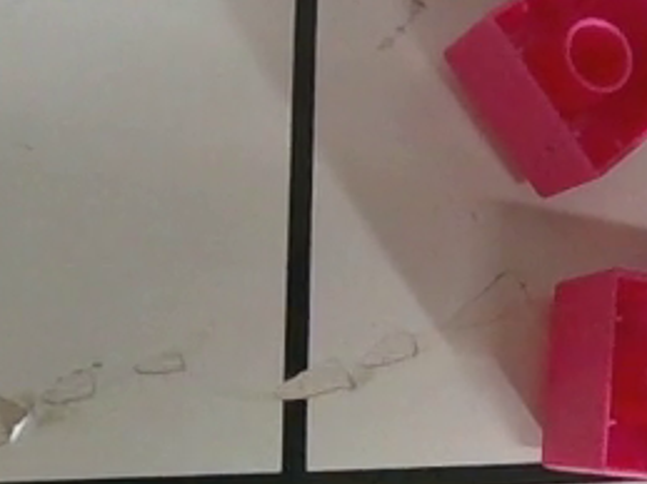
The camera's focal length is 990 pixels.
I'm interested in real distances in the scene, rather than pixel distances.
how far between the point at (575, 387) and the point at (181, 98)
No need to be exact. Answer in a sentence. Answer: The segment joining the point at (575, 387) and the point at (181, 98) has a length of 3 inches.
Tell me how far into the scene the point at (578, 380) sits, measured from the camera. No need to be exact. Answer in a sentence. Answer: The point at (578, 380) has a depth from the camera of 6 inches.
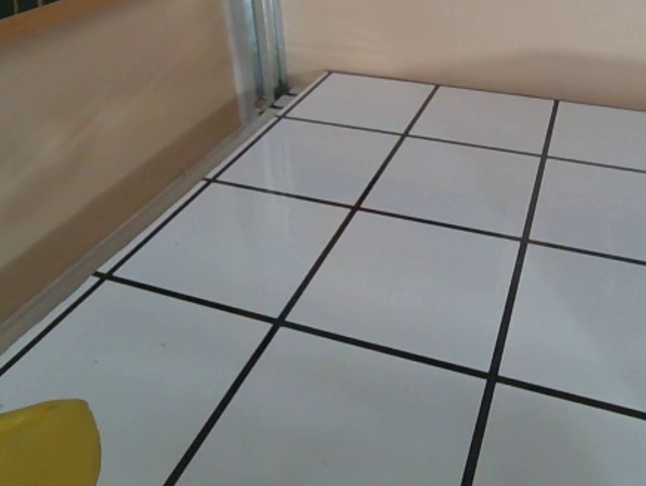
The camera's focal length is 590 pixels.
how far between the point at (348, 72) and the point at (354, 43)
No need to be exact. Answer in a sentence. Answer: The segment joining the point at (348, 72) and the point at (354, 43) has a length of 1 inch.
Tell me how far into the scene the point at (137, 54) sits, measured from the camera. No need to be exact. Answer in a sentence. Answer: The point at (137, 54) has a depth from the camera of 16 inches.
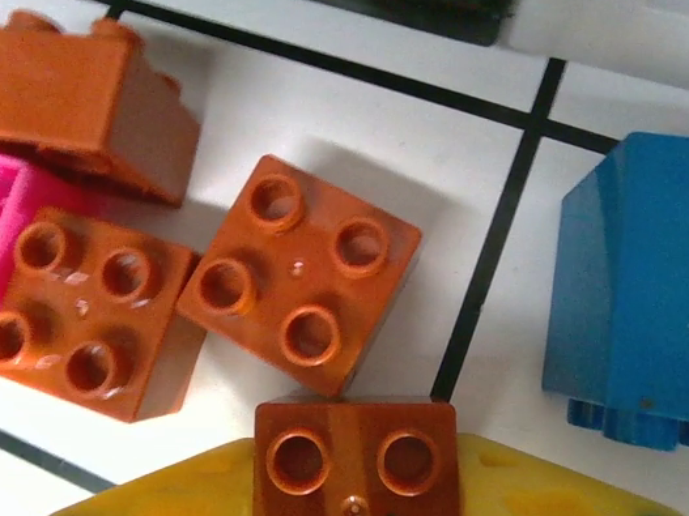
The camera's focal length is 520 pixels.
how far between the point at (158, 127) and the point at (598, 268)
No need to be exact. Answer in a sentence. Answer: The segment joining the point at (158, 127) and the point at (598, 268) has a length of 3 inches.
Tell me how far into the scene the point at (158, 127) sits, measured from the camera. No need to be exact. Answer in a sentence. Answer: The point at (158, 127) has a depth from the camera of 4 inches.
